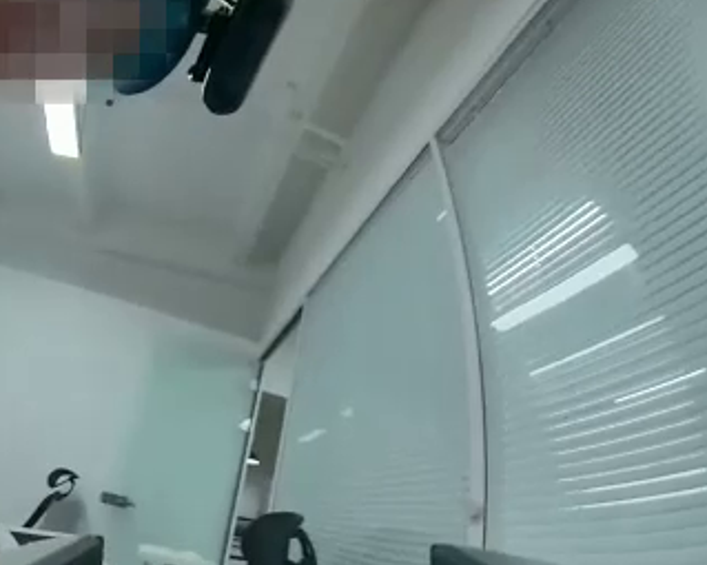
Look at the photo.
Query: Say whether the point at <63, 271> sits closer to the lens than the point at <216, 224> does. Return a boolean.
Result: True
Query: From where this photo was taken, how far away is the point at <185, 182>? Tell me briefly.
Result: That's 8.6 ft.
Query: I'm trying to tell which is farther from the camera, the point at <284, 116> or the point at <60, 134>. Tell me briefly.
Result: Farther: the point at <284, 116>
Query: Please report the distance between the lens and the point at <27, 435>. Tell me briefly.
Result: 4.5 ft or so.
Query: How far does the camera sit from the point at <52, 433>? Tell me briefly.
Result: 4.8 ft.
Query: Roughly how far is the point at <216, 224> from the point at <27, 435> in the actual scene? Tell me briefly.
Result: Somewhere around 7.7 ft.
